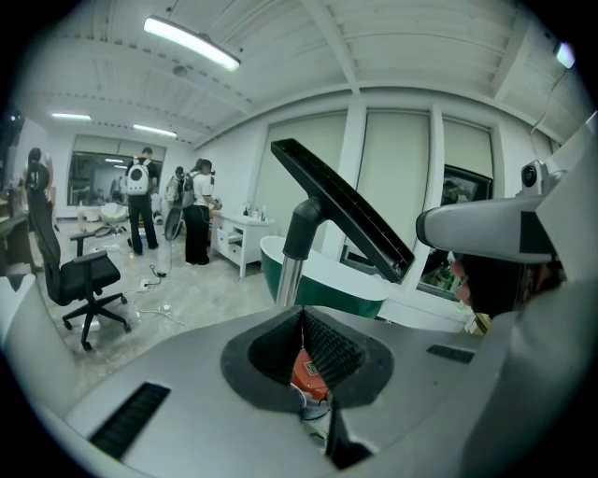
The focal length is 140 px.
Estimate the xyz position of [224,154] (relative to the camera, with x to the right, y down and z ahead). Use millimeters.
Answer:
(-1811, -1960, 2845)

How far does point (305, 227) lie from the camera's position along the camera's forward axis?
17.2cm

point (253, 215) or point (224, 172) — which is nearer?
point (253, 215)

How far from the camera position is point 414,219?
128.6 cm

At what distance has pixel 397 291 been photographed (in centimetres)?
126.6

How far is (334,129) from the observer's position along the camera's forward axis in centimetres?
169.0

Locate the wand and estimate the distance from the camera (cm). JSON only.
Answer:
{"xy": [290, 274], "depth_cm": 19.3}

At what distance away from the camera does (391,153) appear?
1.350m

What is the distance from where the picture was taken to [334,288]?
3.157ft

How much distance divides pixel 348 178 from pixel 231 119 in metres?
3.155

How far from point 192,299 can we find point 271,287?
0.830 m

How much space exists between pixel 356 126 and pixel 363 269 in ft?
6.016

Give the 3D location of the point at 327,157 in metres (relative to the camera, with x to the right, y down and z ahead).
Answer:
(0.364, -1.091, 1.771)

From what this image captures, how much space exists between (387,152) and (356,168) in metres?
0.449

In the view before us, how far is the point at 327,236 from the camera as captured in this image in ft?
5.444

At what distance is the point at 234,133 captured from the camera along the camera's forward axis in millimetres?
2666

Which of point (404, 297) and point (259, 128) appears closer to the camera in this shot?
point (404, 297)

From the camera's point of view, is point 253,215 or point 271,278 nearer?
point 271,278
